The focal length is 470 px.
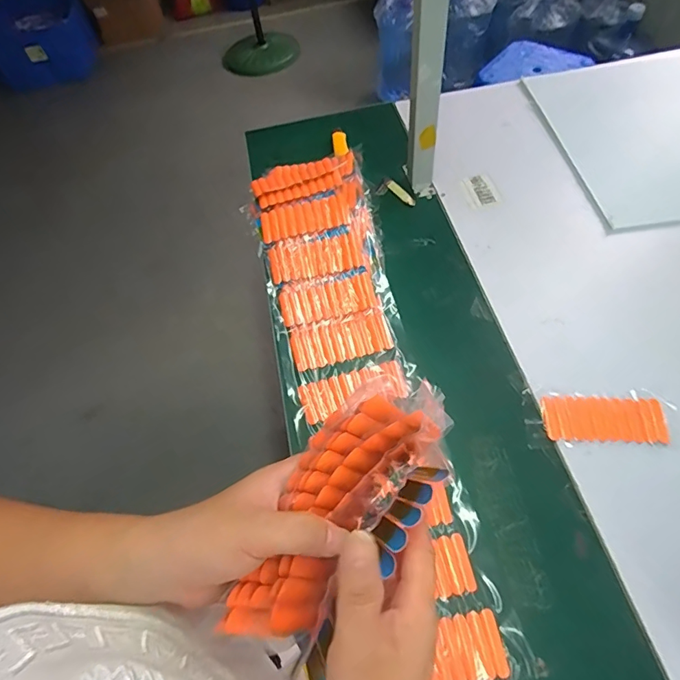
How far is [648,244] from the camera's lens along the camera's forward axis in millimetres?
806

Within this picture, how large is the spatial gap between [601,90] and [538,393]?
2.683 feet

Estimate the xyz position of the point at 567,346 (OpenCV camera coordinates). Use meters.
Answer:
(0.369, 0.011, 0.754)

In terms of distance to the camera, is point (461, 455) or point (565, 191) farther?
point (565, 191)

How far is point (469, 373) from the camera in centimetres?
68.7

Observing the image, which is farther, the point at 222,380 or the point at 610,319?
the point at 222,380

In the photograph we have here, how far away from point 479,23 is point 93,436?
248.8cm

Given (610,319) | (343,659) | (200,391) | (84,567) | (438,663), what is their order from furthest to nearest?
1. (200,391)
2. (610,319)
3. (438,663)
4. (84,567)
5. (343,659)

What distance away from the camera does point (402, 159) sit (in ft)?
3.265

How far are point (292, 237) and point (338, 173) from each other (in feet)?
0.508

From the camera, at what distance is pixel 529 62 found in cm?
147.0

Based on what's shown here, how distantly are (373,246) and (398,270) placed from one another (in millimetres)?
59

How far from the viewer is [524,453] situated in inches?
24.39

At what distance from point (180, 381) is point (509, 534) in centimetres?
159.4

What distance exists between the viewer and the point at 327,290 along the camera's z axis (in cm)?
78.1

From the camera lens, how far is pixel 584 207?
2.767 ft

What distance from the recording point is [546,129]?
38.77 inches

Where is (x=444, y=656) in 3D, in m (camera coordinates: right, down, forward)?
(0.114, 0.347, 0.509)

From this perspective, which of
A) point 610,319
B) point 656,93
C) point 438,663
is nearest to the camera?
point 438,663

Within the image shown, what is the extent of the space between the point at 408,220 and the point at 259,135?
448mm

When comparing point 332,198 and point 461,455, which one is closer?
point 461,455

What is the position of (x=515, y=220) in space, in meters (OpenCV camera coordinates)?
(0.321, -0.219, 0.851)

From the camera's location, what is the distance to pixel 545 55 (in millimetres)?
1476
